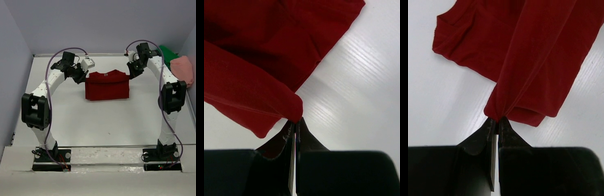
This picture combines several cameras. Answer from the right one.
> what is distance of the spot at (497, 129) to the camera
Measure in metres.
It's roughly 0.113 metres from the lens.
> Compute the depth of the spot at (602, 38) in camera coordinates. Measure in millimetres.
Around 272 millimetres.
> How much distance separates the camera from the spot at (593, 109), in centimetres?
About 28.3 centimetres from the camera.
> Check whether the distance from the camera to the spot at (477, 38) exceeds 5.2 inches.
yes
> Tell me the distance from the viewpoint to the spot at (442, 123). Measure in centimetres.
I'd say 29.3 centimetres.
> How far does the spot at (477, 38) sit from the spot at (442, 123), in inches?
Just about 6.5 inches.
